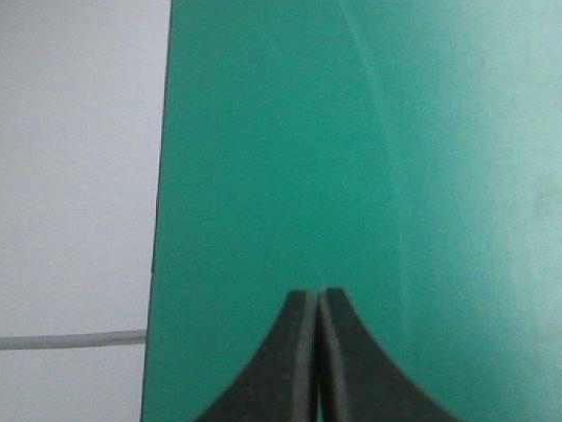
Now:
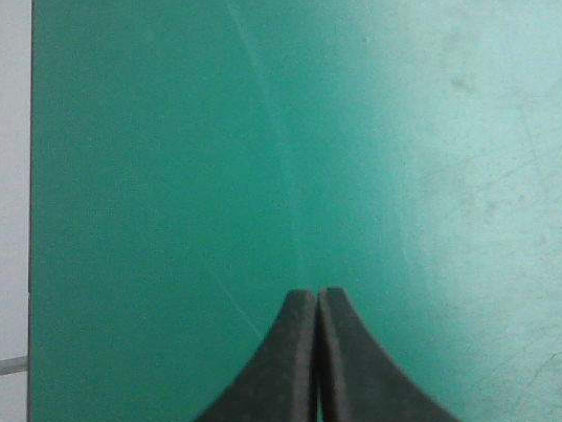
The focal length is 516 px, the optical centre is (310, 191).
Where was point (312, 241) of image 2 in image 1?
[417, 250]
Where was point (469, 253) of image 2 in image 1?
out of view
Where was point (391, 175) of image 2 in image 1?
[503, 193]
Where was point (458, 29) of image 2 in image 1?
out of view
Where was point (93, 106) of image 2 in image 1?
[216, 107]
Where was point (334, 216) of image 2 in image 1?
[441, 228]
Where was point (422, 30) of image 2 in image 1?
[544, 54]
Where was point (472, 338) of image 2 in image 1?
out of view
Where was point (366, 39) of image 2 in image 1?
[485, 59]
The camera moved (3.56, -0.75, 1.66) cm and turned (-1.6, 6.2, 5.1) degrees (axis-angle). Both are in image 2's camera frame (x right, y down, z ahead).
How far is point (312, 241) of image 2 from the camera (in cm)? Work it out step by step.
Same point in image 1: (417, 250)
Lens distortion: small
Corrected for the turn = (417, 250) rotated by (1.6, -6.2, -5.1) degrees = (364, 227)
Shift in x = 364 - 312 = 52 px
Pixels from centre = 364 - 310 = 54 px
Depth = (focal length * move right - pixels from centre * move ahead) / shift = (516 * 3.56 - 54 * 1.66) / 52 = (1836.96 - 89.64) / 52 = 1747.32 / 52 = 33.6 cm
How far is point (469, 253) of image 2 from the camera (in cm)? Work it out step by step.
Same point in image 1: out of view, so can't triangulate
Estimated depth: about 31.3 cm
